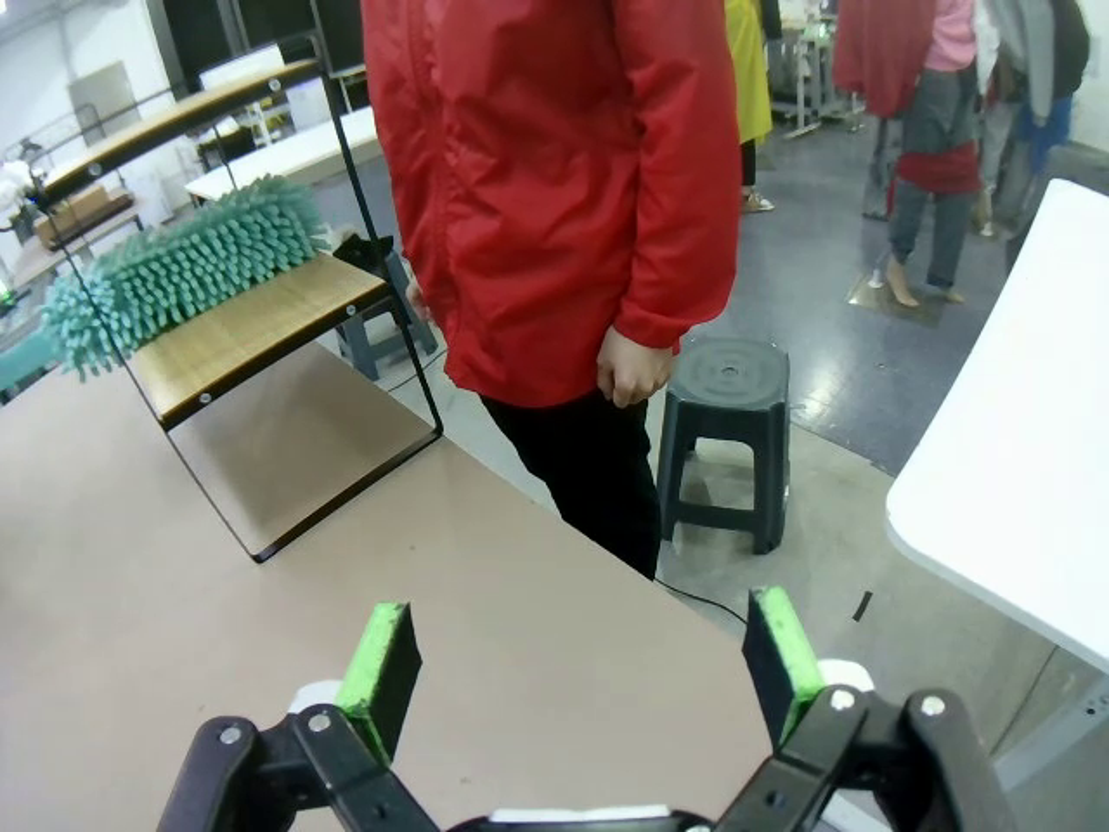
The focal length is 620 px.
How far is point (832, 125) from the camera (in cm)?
413.8
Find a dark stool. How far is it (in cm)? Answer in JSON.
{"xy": [730, 389], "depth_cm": 127.9}
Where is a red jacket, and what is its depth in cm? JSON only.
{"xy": [560, 139], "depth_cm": 54.7}
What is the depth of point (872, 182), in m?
2.648
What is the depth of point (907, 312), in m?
2.112
